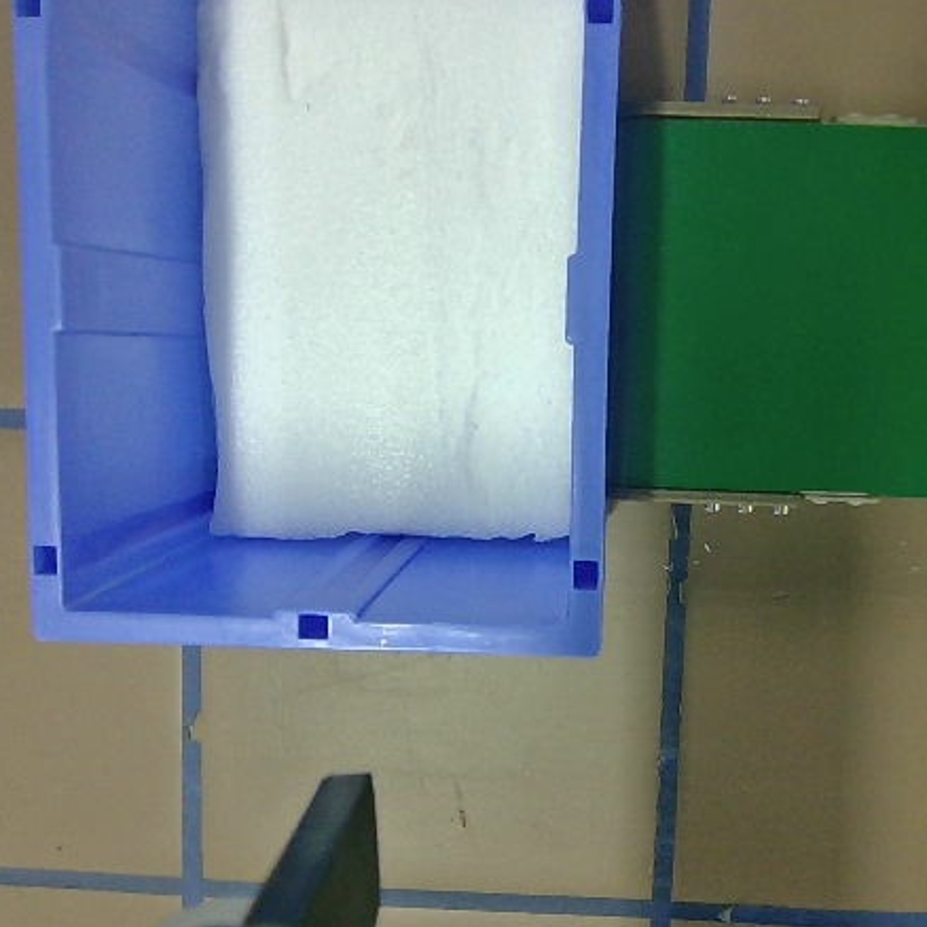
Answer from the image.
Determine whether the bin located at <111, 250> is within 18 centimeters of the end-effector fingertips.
no
